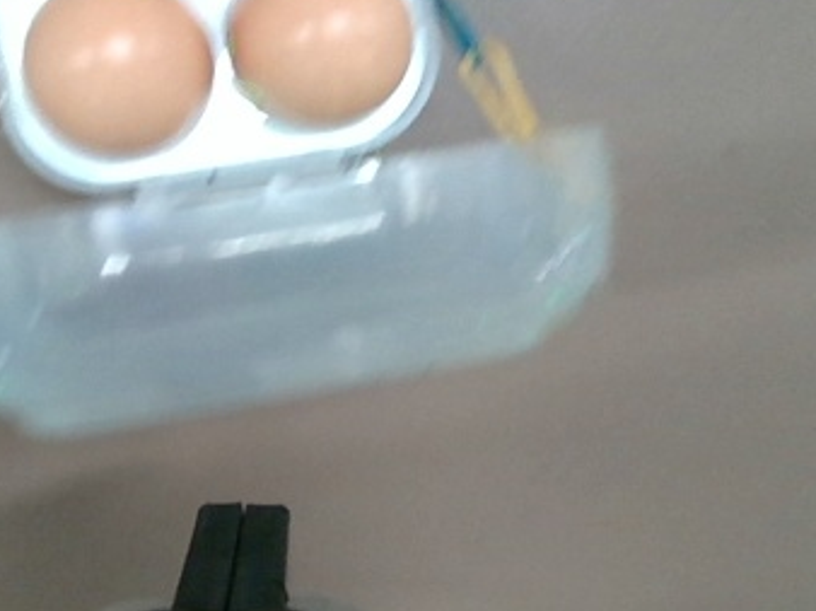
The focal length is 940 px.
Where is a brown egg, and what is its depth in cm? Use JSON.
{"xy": [119, 63], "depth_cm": 18.7}
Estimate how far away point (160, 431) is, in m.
0.254
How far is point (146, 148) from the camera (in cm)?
19.7
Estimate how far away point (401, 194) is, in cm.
17.0
